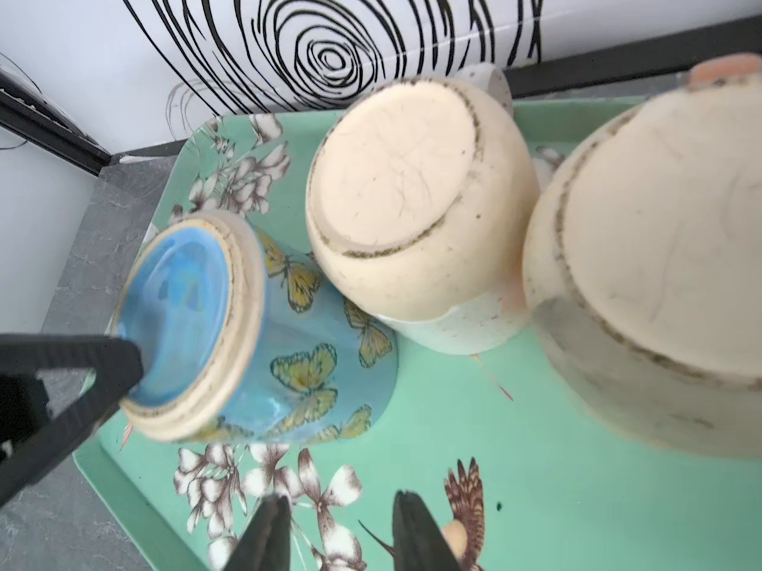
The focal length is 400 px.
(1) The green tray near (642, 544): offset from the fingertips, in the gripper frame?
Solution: 110 mm right, then 57 mm down, then 30 mm forward
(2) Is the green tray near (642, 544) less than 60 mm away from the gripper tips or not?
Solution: Nope
